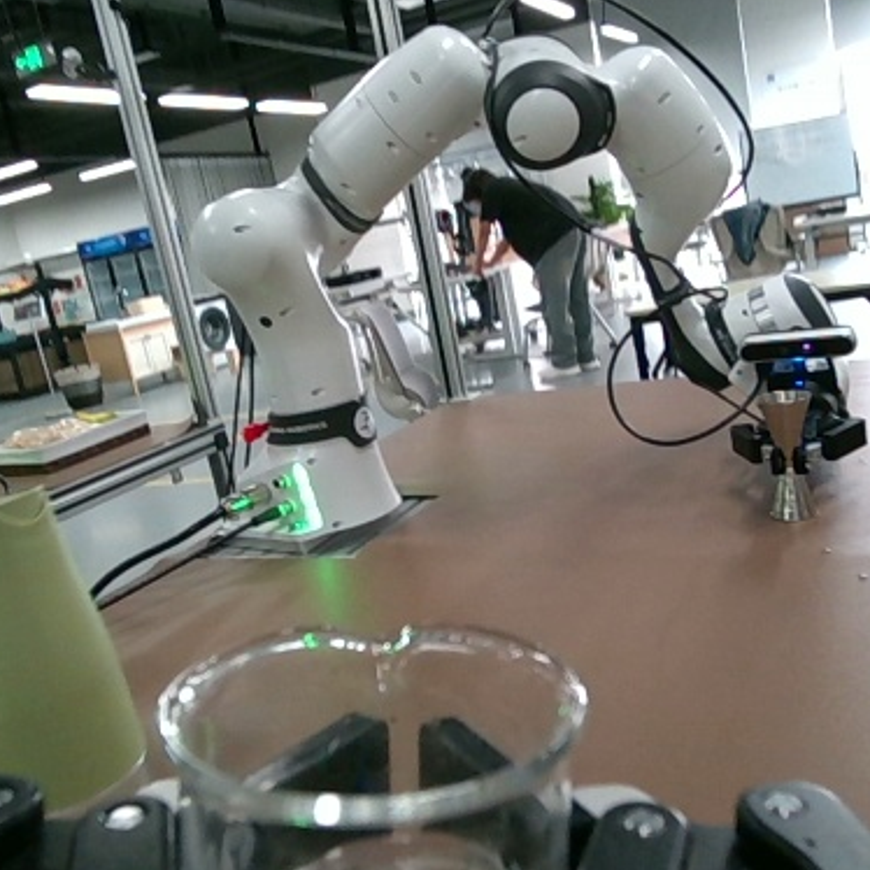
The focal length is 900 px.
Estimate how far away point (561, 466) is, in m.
1.154
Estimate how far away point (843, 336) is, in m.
0.868
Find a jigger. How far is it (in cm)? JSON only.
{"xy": [785, 408], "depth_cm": 82.2}
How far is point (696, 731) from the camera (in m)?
0.543
